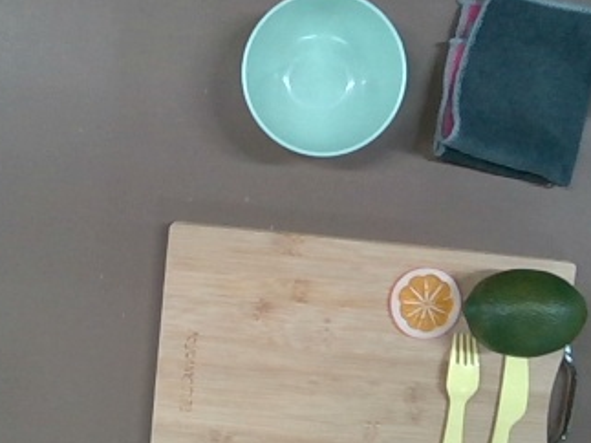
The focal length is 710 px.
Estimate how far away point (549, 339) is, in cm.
51.6
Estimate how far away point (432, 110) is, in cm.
57.4
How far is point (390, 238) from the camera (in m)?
0.584
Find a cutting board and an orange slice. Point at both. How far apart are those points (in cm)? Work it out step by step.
Cutting board: pixel (295, 398), depth ~ 58.6 cm
Orange slice: pixel (425, 297), depth ~ 57.1 cm
Difference across the image ~ 13.4 cm
Depth difference = 58.6 - 57.1 = 1.5 cm
Straight-line distance = sqrt(difference across the image**2 + depth difference**2) = sqrt(13.4**2 + 1.5**2) = 13.5 cm
